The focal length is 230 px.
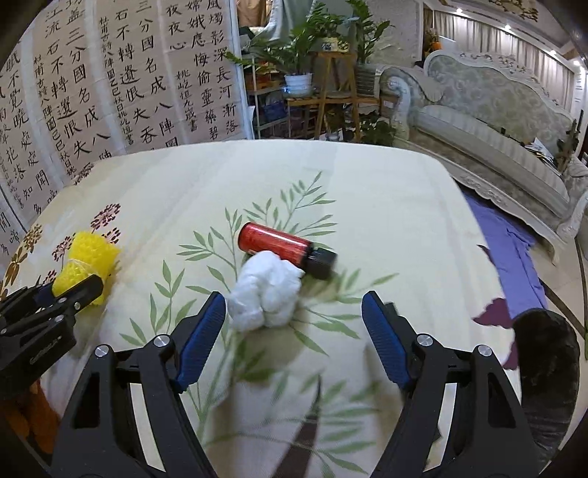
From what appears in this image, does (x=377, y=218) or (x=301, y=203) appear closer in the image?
(x=377, y=218)

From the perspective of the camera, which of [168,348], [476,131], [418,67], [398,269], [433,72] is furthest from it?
[418,67]

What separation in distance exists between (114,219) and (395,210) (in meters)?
0.323

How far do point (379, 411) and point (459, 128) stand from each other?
1539mm

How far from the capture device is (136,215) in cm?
22.1

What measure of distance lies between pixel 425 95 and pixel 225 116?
132.9 centimetres

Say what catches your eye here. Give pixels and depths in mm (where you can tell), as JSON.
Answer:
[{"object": "black cap", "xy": [320, 263], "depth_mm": 146}, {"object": "purple cloth", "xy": [511, 250]}, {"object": "black trash bin", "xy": [547, 371]}, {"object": "crumpled white tissue", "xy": [266, 294], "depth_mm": 113}, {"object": "sofa", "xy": [496, 136]}, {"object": "cream floral cloth", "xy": [330, 184], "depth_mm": 234}]

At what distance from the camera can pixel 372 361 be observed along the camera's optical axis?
0.112m

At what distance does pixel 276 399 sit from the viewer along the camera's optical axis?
0.333ft

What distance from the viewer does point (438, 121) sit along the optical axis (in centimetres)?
108.6

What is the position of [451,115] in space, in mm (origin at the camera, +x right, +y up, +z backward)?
(1015, 787, -1042)

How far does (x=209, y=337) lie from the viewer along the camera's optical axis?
3.53 inches

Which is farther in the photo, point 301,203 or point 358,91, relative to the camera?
point 358,91

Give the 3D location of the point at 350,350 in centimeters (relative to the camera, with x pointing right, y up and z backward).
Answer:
(3.3, -6.6, -11.9)

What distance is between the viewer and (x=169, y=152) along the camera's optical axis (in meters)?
0.338

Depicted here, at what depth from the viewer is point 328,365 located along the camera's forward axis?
11.4cm

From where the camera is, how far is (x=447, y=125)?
1.057 metres

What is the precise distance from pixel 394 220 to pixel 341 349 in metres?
0.124
